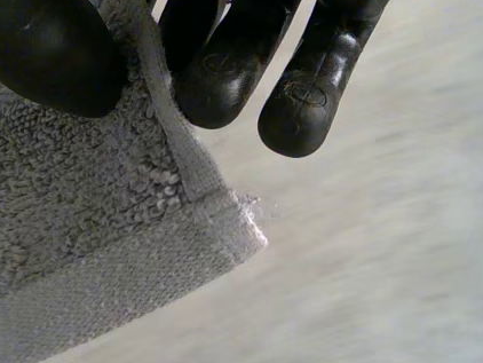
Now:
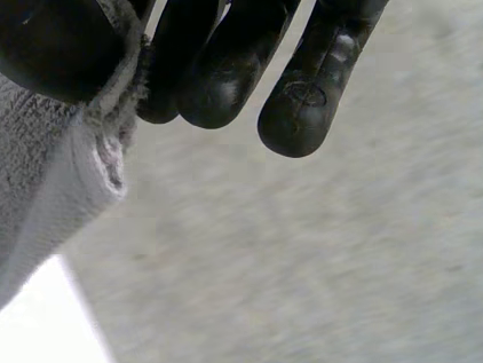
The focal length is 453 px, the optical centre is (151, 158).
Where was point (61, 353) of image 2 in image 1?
out of view
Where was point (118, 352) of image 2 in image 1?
out of view
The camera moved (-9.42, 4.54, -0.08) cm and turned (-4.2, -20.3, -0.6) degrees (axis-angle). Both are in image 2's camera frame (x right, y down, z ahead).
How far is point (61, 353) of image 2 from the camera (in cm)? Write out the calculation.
Match in image 1: out of view, so can't triangulate
Depth ≈ 59.2 cm
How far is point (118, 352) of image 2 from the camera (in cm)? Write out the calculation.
Match in image 1: out of view, so can't triangulate
Depth ≈ 63.1 cm
